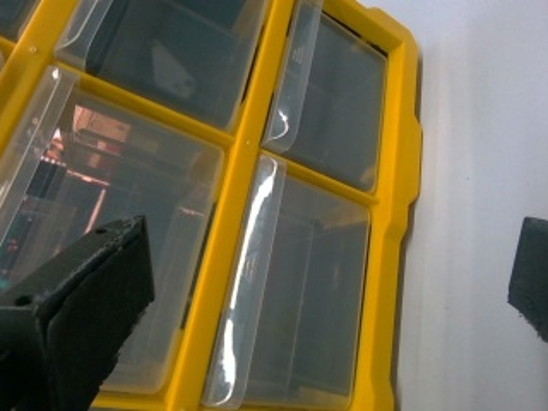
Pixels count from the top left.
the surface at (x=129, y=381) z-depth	14.8 centimetres
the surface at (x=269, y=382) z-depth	17.1 centimetres
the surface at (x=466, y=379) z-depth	16.6 centimetres
